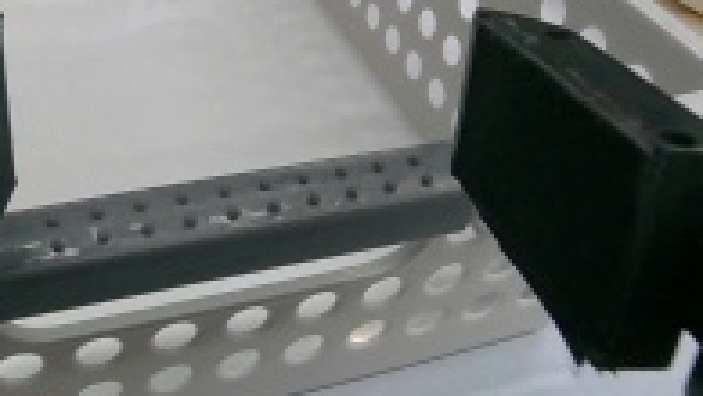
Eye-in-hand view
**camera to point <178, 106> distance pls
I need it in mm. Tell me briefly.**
It's roughly 253 millimeters from the lens.

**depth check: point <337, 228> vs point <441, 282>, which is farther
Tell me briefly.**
Point <441, 282>, I'd say.

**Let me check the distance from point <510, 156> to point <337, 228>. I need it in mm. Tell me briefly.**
Estimated: 29 millimeters.

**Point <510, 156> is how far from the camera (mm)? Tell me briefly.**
About 103 millimeters from the camera.

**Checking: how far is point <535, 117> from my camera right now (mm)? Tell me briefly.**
Looks like 97 millimeters.

